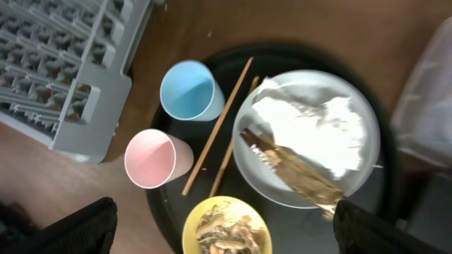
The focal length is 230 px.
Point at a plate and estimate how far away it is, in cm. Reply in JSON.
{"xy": [316, 85], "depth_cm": 32.1}
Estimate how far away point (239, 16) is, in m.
0.386
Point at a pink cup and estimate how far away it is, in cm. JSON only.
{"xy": [159, 154], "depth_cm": 34.1}
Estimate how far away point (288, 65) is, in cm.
34.8
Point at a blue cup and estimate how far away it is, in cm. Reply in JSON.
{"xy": [192, 97], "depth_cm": 35.1}
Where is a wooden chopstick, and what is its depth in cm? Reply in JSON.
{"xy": [220, 120], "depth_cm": 36.1}
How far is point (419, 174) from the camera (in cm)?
28.6
